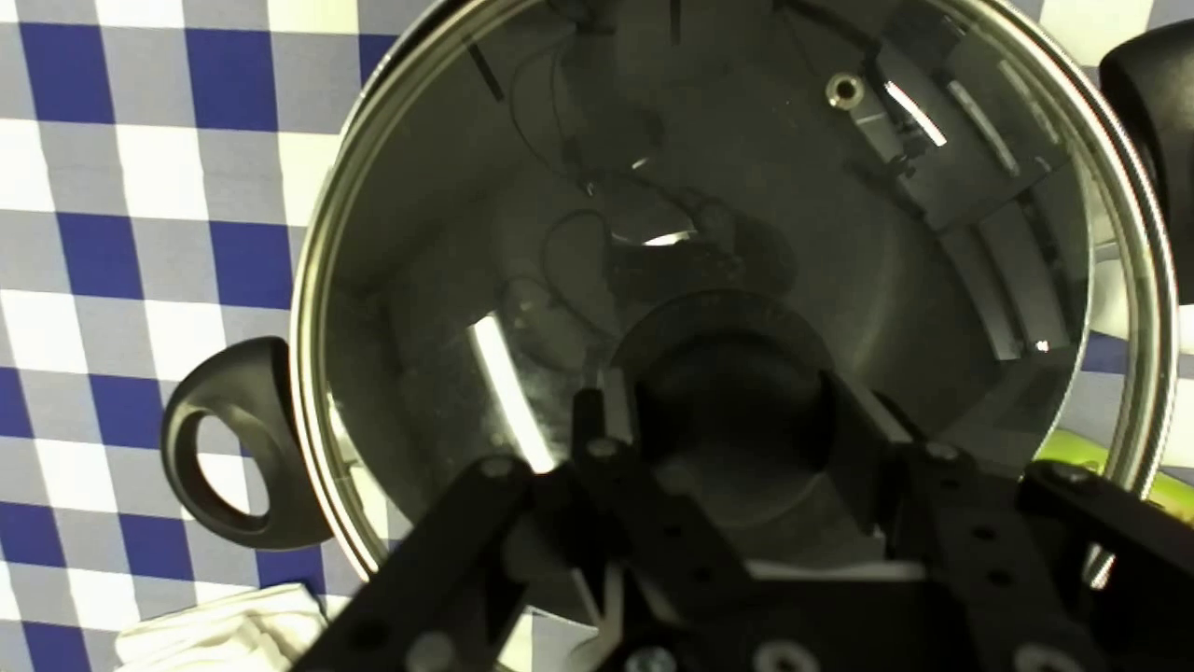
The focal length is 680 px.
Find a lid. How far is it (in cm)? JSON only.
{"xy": [645, 178], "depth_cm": 20.0}
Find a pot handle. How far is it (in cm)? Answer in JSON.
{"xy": [234, 388], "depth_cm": 24.3}
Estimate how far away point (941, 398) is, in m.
0.204
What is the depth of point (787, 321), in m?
0.168
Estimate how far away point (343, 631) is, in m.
0.084
